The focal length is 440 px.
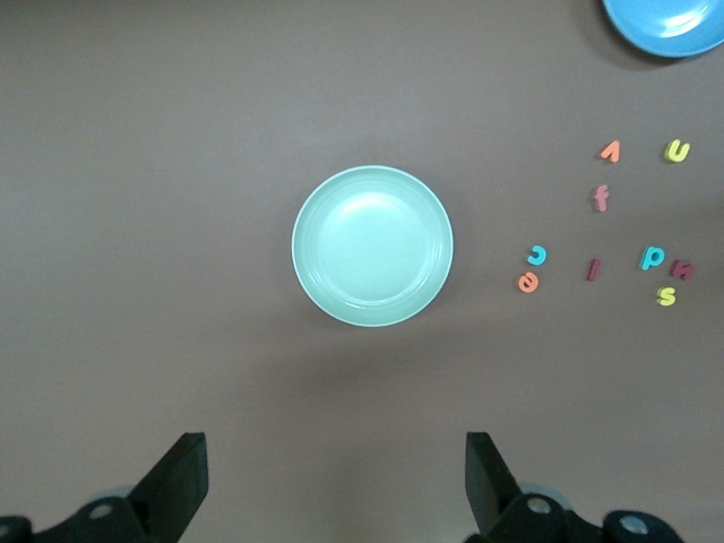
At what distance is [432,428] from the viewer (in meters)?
0.603

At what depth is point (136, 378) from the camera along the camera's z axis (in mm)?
580

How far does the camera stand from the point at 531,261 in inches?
22.26

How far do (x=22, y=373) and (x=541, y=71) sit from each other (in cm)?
77.1

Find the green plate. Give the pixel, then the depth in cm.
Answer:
(373,244), 55.6 cm

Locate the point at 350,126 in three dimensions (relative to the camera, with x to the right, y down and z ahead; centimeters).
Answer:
(-1.9, -18.4, 53.7)

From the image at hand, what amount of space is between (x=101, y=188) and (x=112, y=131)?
0.232ft

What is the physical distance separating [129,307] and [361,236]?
31.4 centimetres

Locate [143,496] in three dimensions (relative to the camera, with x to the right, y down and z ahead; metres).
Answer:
(-0.059, 0.058, 0.114)

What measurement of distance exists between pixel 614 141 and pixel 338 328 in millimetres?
420

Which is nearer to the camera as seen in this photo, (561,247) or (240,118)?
(240,118)

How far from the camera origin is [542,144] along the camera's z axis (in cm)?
54.7

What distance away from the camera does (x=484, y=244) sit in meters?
0.565

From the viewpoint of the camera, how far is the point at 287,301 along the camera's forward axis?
569mm

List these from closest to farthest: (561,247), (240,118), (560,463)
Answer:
(240,118) → (561,247) → (560,463)

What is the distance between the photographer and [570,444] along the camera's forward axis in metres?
0.612

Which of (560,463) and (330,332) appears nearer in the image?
(330,332)

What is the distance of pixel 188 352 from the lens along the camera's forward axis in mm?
576
